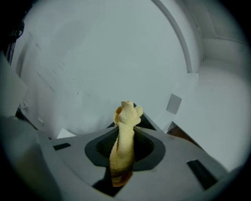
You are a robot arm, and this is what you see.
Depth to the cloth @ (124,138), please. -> 9.2 cm.
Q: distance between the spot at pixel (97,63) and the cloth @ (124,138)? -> 39.8 cm.
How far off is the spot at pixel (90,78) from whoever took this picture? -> 33.2 cm.
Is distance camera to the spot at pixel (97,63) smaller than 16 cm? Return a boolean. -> False
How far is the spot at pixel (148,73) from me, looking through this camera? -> 43.9 cm.
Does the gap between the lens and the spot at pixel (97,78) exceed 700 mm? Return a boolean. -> False
